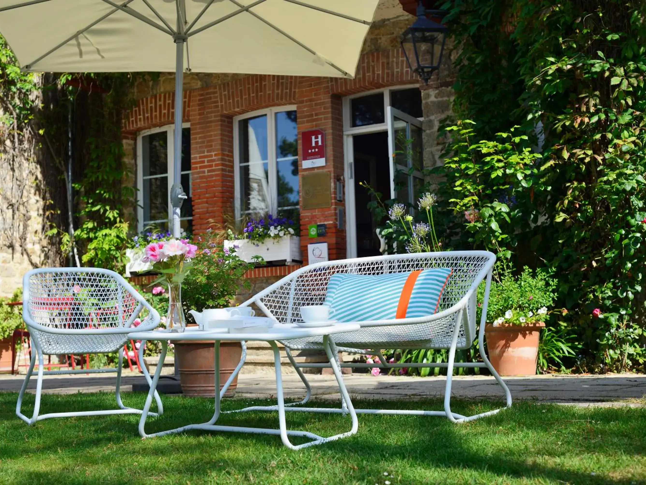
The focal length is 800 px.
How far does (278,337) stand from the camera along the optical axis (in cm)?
252

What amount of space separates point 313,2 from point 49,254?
538cm

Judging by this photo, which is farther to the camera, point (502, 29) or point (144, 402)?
point (502, 29)

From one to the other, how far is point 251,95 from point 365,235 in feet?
5.73

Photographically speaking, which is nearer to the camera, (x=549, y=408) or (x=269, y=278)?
(x=549, y=408)

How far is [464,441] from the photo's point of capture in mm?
2532

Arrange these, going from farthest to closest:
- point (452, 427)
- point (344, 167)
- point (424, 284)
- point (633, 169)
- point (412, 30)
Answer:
point (344, 167) > point (412, 30) > point (633, 169) > point (424, 284) > point (452, 427)

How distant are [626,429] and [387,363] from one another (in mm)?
1170

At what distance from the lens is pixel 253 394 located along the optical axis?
440 centimetres

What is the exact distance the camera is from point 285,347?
339 cm

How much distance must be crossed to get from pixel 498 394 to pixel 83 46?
2.89 metres

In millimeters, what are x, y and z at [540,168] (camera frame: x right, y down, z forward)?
(1483, -505, 5492)

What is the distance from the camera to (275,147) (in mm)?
7868

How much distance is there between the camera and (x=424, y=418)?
3.10 metres

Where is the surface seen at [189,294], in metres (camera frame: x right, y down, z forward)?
(-0.91, 0.36, 5.48)

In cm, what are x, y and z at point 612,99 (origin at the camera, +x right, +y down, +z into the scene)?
(192, -95, 537)

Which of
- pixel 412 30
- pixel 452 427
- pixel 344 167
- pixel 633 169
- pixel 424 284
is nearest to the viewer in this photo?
pixel 452 427

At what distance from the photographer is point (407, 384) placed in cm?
472

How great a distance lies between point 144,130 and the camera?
8.60 metres

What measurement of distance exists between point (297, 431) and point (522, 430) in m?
0.76

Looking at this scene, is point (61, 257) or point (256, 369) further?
point (61, 257)

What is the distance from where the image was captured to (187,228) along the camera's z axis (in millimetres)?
8320

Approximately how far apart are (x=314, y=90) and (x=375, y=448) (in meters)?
5.31
